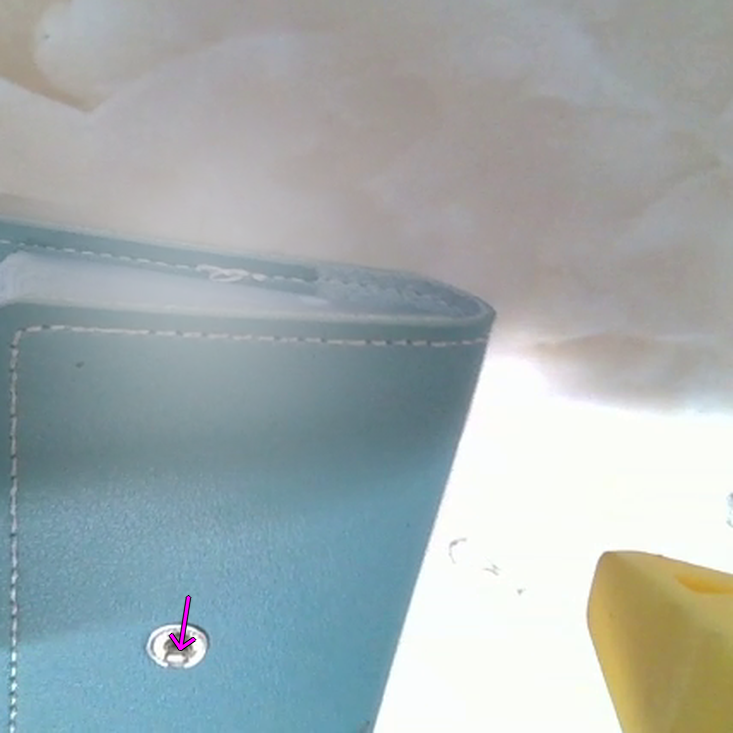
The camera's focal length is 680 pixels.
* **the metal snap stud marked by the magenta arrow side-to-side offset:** Left 1.6 cm.
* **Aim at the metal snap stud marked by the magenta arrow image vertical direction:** Down.
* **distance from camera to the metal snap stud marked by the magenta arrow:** 9.8 cm.
